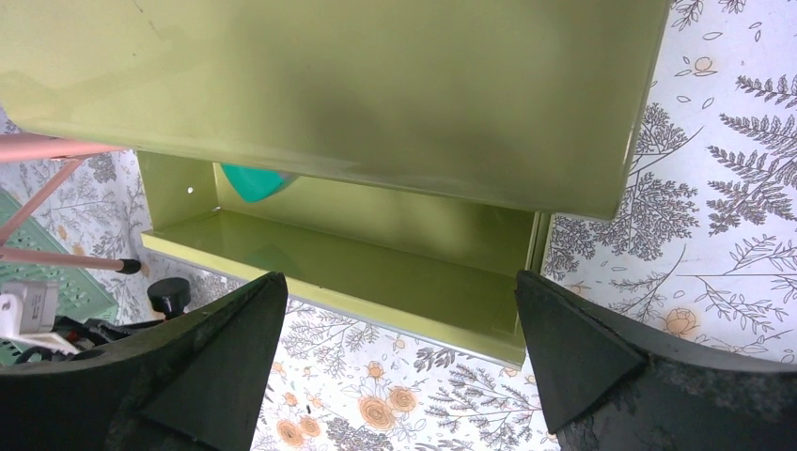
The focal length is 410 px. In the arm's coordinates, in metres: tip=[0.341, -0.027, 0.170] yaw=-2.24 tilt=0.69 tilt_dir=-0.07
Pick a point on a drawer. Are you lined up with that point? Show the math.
Drawer: at (405, 258)
Going straight down, the gripper lands at: (467, 218)
Offset right in the image ≈ -0.035 m
Offset up in the image ≈ -0.027 m
Image right, in the arm's axes = (cos(yaw), sin(yaw)) = (cos(-2.24), sin(-2.24)) = (-0.620, -0.784)
Image up, in the arm's axes = (-sin(yaw), cos(yaw)) = (0.784, -0.620)
Move = offset right × image right + offset up × image up = -0.035 × (-0.620, -0.784) + (-0.027) × (0.784, -0.620) = (0.001, 0.044) m
Target = tip + move = (0.341, -0.027) + (0.001, 0.044) = (0.342, 0.017) m
Distance to move = √(0.001² + 0.044²) = 0.044 m
Lined up (within 0.02 m)? 0.044 ≥ 0.02, so no
